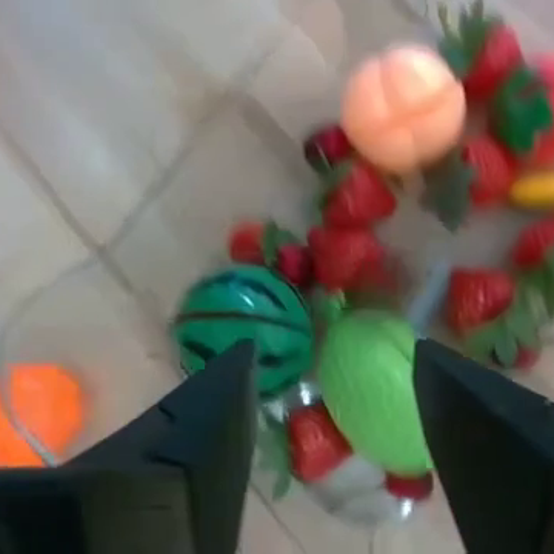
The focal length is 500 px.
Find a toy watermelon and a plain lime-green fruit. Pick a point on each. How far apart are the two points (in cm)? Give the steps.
Toy watermelon: pixel (243, 305), depth ≈ 19.9 cm
Plain lime-green fruit: pixel (370, 340), depth ≈ 20.8 cm
Offset across the image ≈ 5.3 cm
Depth offset = 20.8 - 19.9 = 0.9 cm
Distance = √(offset across the image² + depth offset²) = √(5.3² + 0.9²) = 5.4 cm
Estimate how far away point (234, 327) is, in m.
0.196
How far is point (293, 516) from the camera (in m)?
0.244
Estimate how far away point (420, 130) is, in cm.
21.3
